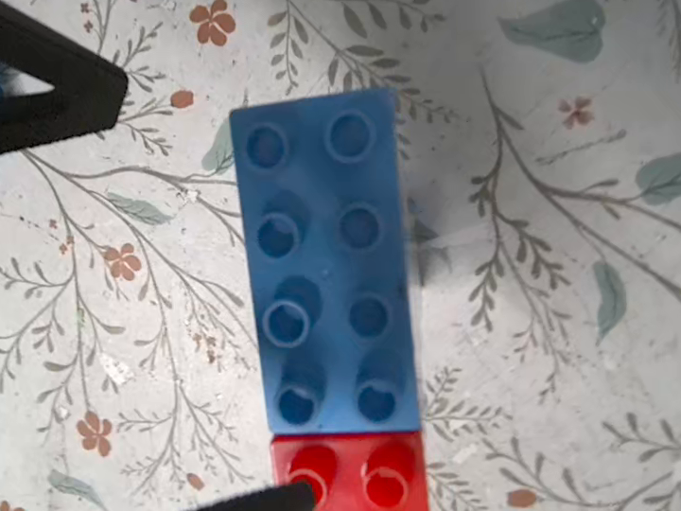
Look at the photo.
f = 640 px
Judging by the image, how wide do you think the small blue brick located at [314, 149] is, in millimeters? I'd put it at 31 mm.
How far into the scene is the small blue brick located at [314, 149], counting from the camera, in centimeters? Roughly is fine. It's roughly 12 cm from the lens.
